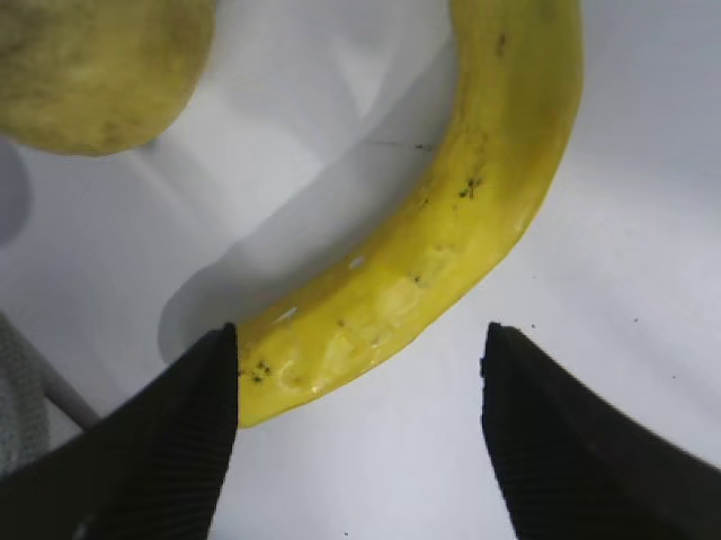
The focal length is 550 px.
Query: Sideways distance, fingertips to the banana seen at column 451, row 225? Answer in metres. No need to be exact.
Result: Close to 0.03 metres right.
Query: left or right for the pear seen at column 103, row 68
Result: Going by the photo, left.
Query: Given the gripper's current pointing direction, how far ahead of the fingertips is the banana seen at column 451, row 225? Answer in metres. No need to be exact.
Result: That'd be 0.04 metres.
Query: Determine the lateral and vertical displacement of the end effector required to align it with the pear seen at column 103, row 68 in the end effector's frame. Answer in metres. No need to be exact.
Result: It's 0.06 metres left and 0.06 metres up.
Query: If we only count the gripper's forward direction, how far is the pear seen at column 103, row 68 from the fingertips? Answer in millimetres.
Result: Close to 39 millimetres.
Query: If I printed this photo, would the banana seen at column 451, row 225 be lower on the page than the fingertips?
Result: No.
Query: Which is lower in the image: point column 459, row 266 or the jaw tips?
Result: The jaw tips are lower in the image.
